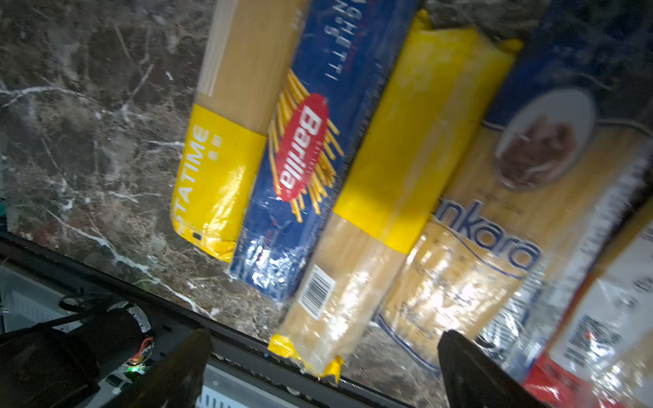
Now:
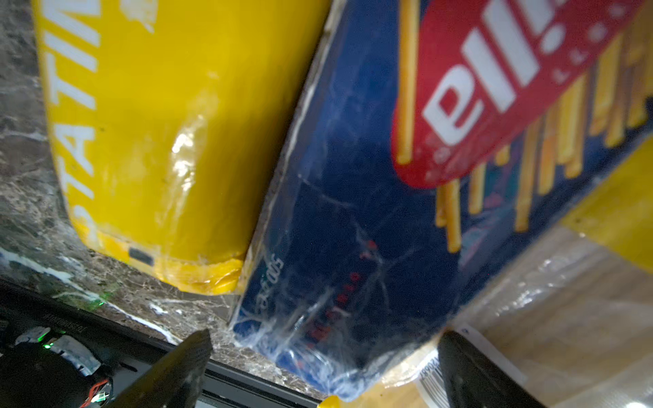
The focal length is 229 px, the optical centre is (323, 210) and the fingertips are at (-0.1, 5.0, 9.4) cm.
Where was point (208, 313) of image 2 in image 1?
[218, 285]
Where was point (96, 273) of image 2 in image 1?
[162, 264]
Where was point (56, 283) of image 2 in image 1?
[138, 273]
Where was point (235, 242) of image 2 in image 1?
[233, 233]
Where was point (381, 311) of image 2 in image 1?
[280, 246]
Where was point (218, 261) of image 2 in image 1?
[226, 240]
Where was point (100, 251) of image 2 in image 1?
[181, 236]
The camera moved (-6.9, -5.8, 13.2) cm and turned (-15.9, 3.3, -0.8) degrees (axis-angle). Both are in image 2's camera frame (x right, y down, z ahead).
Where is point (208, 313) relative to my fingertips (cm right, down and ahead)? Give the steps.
In image 1: (218, 285)
Lens distortion: small
Corrected for the turn = (218, 285) rotated by (15.9, -3.3, 0.8) degrees = (207, 219)
Parallax in y = 219 - 313 = -94 px
Pixels from centre = 219 - 210 = 9 px
Depth = (focal length * move down - pixels from centre * move ahead) / parallax = (229 * (-5.8) - 9 * 13.2) / (-94) = (-1328.2 - 118.8) / (-94) = -1447 / (-94) = 15.4 cm
Right of the camera ≈ -7.8 cm
Down from the camera ≈ 6.4 cm
Offset = (right, down, depth) - fingertips = (-7.8, 6.4, 15.4) - (-0.1, 5.0, 9.4) = (-7.7, 1.4, 6.0) cm
Would the fingertips close on that exact spot? no
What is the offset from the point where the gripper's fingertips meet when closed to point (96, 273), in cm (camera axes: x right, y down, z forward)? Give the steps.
In image 1: (162, 264)
Lens distortion: small
Corrected for the turn = (162, 264) rotated by (15.9, -3.3, 0.8) degrees = (146, 198)
Parallax in y = 198 - 273 = -75 px
Pixels from centre = 198 - 210 = -12 px
Depth = (focal length * move down - pixels from centre * move ahead) / parallax = (229 * (-5.8) - (-12) * 13.2) / (-75) = (-1328.2 - (-158.4)) / (-75) = -1169.8 / (-75) = 15.6 cm
Right of the camera ≈ -15.6 cm
Down from the camera ≈ 4.0 cm
Offset = (right, down, depth) - fingertips = (-15.6, 4.0, 15.6) - (-0.1, 5.0, 9.4) = (-15.5, -1.0, 6.2) cm
Would the fingertips close on that exact spot? no
